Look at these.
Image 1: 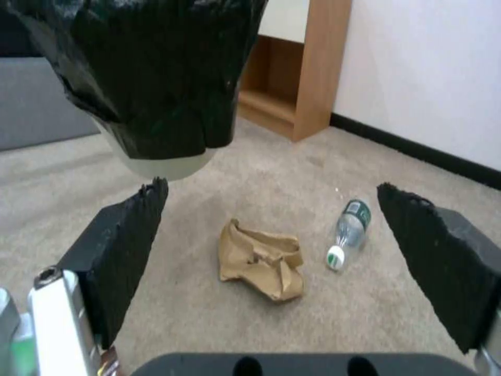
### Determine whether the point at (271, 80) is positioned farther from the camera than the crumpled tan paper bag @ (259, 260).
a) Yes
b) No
a

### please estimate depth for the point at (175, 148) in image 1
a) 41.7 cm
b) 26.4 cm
b

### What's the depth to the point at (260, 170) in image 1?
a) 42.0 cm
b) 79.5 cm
b

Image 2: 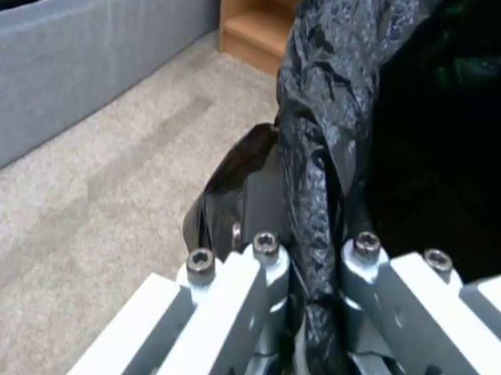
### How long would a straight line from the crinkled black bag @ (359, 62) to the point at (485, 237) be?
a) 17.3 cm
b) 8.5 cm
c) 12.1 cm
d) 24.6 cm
a

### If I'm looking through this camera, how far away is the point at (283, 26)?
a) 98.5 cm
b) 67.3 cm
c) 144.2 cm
a

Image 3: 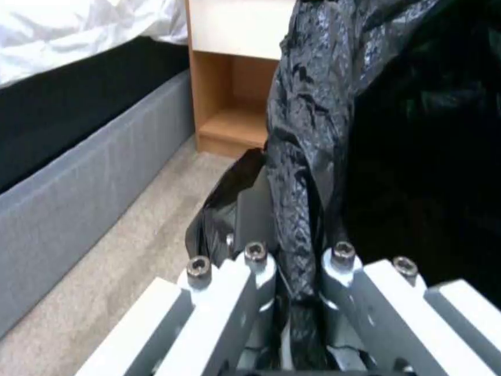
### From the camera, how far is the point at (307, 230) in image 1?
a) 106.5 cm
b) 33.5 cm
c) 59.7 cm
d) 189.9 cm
c

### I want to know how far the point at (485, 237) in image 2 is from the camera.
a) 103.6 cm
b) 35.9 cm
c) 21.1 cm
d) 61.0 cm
c

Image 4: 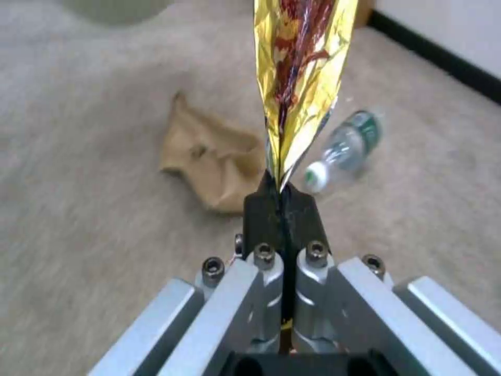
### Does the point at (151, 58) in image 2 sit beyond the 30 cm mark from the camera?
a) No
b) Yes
b

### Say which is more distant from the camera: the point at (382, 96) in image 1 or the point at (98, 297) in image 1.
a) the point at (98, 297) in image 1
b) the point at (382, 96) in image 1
b

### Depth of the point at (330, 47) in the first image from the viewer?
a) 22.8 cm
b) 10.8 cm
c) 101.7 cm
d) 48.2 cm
c

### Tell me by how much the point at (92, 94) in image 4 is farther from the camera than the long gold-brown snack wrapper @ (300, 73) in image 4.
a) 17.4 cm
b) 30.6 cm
b

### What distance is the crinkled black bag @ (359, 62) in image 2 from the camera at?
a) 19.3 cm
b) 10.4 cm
b

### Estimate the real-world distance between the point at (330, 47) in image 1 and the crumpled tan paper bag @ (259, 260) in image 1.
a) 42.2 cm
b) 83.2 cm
b

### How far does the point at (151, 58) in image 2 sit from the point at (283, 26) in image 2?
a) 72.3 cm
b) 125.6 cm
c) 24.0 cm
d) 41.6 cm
d

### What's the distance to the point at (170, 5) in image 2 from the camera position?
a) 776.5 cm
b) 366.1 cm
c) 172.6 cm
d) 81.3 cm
d

